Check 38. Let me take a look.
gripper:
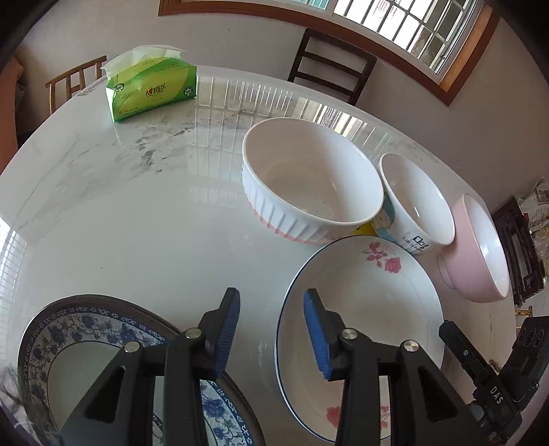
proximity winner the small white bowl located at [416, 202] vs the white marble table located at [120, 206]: The white marble table.
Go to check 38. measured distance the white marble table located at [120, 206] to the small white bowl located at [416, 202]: 12.7 inches.
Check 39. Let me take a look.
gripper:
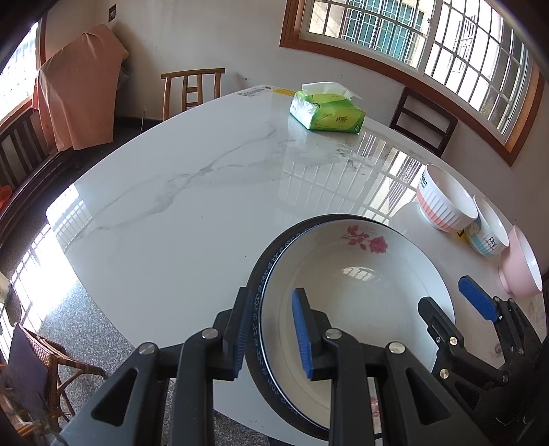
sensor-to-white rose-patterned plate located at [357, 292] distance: 6.5 inches.
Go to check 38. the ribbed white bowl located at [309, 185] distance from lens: 7.9 inches.
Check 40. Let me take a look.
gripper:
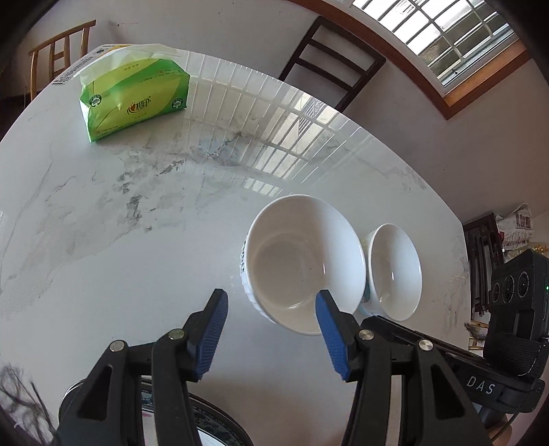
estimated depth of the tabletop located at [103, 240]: 5.9 inches.
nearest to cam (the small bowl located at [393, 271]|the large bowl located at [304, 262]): The large bowl.
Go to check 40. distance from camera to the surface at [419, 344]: 2.5 inches.
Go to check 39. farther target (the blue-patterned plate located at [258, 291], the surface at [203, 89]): The surface at [203, 89].
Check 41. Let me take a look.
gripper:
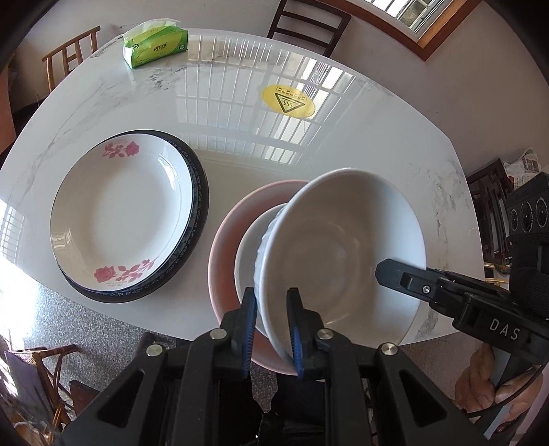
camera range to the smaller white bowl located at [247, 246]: 5.8 inches.
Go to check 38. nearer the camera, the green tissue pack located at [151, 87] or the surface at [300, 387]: The surface at [300, 387].
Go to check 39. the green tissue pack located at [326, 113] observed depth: 13.1 inches.
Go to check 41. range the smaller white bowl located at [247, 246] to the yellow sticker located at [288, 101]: 11.6 inches.
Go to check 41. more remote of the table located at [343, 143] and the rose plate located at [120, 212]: The table.
